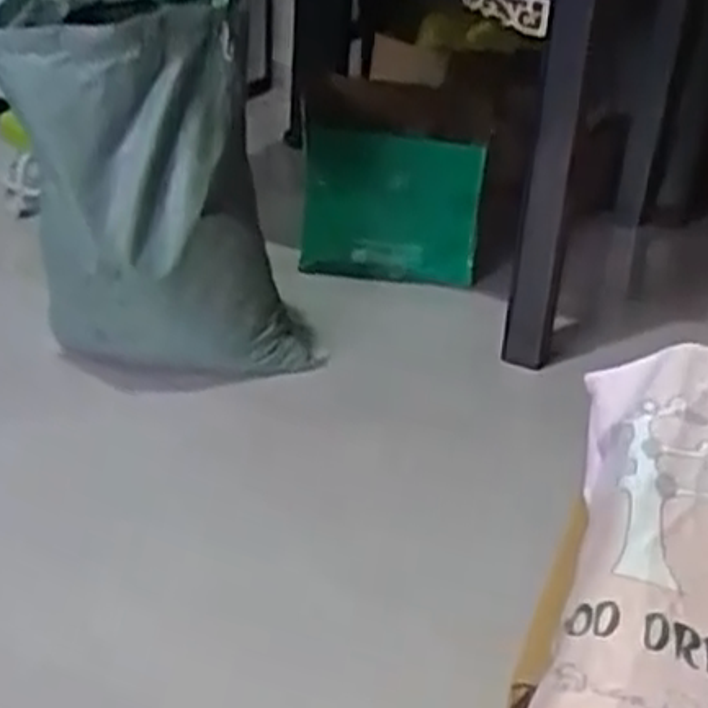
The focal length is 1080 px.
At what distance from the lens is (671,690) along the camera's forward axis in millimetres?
475

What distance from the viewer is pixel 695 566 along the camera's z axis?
564 mm

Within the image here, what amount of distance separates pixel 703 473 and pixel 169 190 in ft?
3.382

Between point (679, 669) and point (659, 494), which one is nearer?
point (679, 669)

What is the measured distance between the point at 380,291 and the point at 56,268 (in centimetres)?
73.2

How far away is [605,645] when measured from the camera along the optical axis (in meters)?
0.502

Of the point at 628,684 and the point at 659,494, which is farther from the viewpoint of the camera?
the point at 659,494

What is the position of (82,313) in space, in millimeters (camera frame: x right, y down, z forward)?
(-401, -57, 1660)

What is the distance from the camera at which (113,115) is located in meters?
1.429

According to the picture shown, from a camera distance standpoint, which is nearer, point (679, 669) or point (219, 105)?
point (679, 669)

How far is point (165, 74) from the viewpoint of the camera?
149.8cm

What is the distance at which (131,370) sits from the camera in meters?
1.721

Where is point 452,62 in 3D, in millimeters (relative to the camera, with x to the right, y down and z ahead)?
(194, -563, 2172)

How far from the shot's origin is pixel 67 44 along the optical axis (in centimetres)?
138.9

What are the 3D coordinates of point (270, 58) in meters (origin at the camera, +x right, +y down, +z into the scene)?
(-0.182, -0.655, 2.522)

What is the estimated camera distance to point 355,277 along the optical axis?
2216mm

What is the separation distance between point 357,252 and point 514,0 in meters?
0.666

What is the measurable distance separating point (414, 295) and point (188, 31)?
31.91 inches

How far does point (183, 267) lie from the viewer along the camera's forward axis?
5.192 ft

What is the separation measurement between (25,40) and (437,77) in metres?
1.000

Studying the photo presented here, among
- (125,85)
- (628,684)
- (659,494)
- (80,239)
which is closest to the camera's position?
(628,684)

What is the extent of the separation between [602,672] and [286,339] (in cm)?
134.8

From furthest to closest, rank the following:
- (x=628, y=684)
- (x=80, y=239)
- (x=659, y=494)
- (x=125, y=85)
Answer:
(x=80, y=239), (x=125, y=85), (x=659, y=494), (x=628, y=684)
